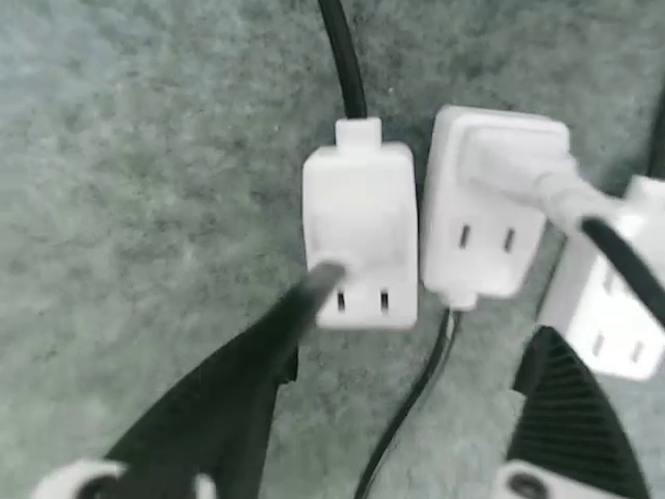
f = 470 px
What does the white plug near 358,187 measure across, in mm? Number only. 29
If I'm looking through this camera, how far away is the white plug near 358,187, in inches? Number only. 4.5
